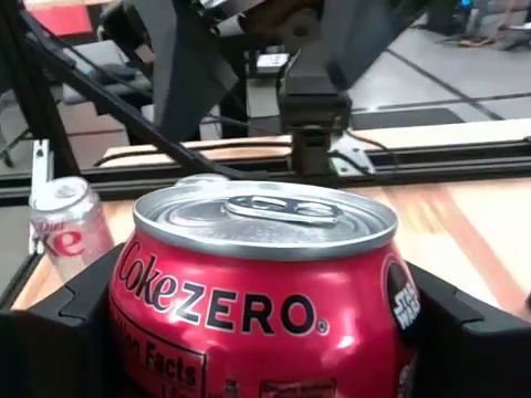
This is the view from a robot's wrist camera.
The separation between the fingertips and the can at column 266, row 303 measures 48 mm.
